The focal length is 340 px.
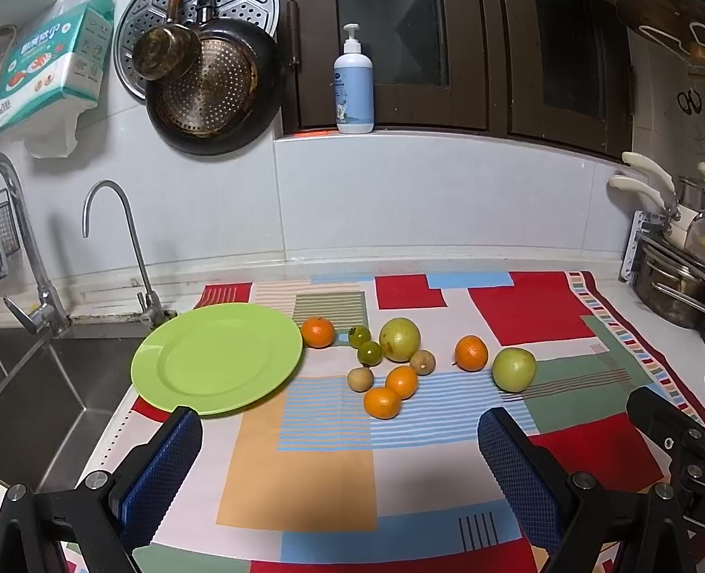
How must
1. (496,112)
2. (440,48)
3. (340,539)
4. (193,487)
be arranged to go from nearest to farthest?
1. (340,539)
2. (193,487)
3. (440,48)
4. (496,112)

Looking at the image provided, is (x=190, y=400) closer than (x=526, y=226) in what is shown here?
Yes

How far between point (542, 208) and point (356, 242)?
35.2 cm

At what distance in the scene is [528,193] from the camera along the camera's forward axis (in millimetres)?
526

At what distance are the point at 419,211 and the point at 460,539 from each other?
46.9 centimetres

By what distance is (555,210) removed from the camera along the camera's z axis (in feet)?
1.772

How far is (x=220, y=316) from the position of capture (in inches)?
17.98

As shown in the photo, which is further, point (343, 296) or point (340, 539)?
point (343, 296)

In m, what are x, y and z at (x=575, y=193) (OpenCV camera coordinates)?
(0.428, -0.187, 0.523)

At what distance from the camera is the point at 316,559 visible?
17.9 centimetres

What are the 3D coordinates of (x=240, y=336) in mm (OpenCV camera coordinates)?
(-150, 65, 426)

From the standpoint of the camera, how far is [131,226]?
421 mm

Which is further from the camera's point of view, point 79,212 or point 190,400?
point 79,212

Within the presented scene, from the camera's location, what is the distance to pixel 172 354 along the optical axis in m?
0.388

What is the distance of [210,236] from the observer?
0.540 m

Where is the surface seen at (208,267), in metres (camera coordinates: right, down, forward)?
(-0.254, -0.038, 0.557)

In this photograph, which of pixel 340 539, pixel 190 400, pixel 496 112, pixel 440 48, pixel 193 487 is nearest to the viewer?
pixel 340 539

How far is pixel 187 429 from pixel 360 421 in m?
0.240

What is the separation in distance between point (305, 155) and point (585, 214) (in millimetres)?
540

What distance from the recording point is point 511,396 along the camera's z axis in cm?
32.3

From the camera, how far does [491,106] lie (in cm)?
51.7

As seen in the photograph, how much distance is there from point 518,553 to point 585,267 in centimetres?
58.9

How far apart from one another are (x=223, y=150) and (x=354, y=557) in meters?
0.534
